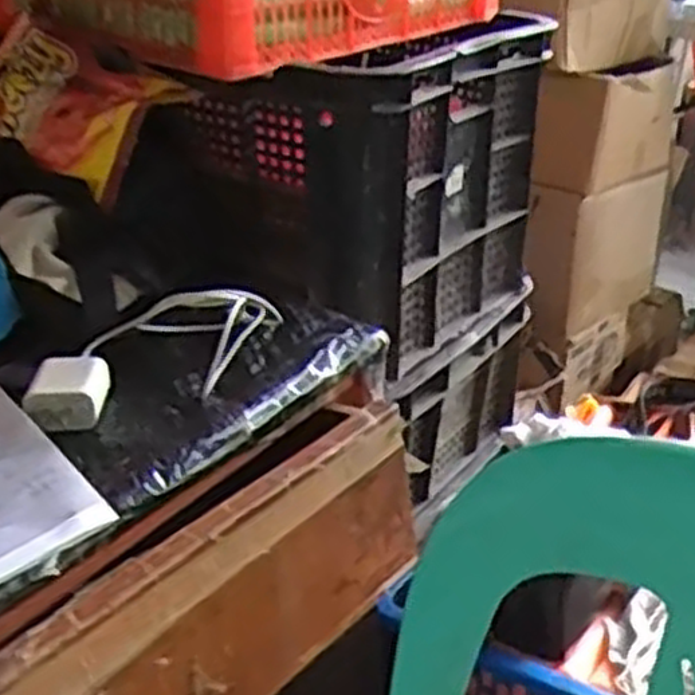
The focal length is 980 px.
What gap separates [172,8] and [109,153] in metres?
0.130

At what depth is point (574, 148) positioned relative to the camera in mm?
1566

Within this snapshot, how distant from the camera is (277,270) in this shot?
0.843m

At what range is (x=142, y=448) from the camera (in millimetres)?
612

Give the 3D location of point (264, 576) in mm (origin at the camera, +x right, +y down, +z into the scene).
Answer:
(-49, 138, 615)

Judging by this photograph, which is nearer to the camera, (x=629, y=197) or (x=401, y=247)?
(x=401, y=247)

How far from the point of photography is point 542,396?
1.518 m

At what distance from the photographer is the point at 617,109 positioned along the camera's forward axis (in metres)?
1.559

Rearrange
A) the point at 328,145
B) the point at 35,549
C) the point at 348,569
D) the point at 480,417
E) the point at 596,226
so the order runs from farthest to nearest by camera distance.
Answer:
1. the point at 596,226
2. the point at 480,417
3. the point at 328,145
4. the point at 348,569
5. the point at 35,549

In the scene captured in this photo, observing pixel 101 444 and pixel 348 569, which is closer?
pixel 101 444

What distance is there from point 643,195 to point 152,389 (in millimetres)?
1273

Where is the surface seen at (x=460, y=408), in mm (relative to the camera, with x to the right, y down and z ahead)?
(120, 64, 1037)

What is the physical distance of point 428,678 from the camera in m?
0.653

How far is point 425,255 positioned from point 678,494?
38.3 cm

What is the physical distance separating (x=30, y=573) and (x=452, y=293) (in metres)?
0.557

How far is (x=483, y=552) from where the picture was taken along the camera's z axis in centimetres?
62.8

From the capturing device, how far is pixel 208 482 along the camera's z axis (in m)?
0.624

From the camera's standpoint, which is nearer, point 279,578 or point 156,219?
point 279,578

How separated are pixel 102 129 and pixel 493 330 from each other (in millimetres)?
438

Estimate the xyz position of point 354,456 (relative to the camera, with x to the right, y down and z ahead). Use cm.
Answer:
(0.5, 7.1, 65.4)

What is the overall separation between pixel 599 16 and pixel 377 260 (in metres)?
0.982

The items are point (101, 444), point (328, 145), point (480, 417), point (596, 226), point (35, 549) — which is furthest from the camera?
point (596, 226)

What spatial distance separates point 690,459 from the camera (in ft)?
1.850
